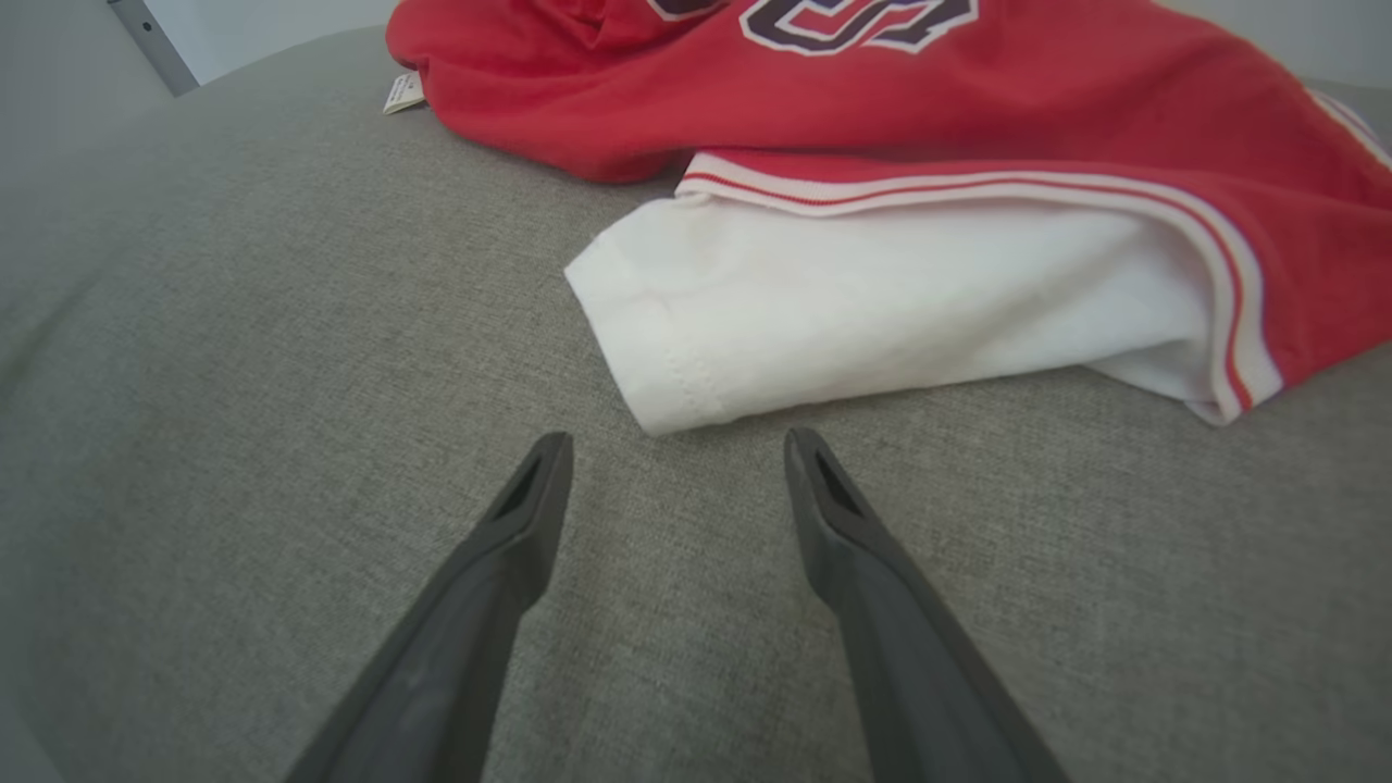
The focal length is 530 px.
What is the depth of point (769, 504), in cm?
11.3
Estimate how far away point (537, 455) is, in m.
0.102
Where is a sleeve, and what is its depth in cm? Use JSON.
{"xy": [871, 315], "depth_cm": 11.6}
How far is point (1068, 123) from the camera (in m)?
0.126
